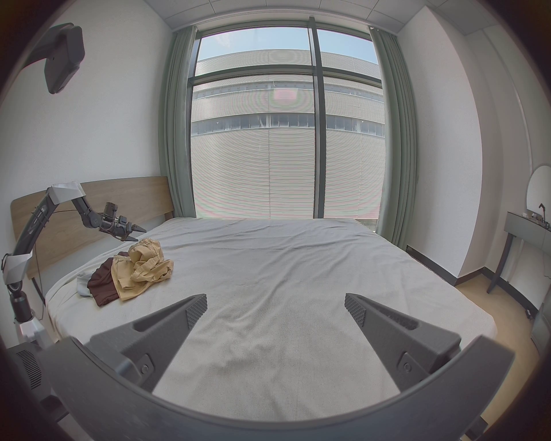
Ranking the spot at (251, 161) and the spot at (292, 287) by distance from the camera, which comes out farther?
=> the spot at (251, 161)
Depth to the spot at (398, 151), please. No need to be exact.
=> 4 feet
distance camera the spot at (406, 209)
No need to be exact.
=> 4 feet
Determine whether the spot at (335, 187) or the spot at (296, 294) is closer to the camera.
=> the spot at (296, 294)
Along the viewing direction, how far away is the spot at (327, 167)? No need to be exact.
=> 5 feet
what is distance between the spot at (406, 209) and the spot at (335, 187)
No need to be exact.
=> 3 feet
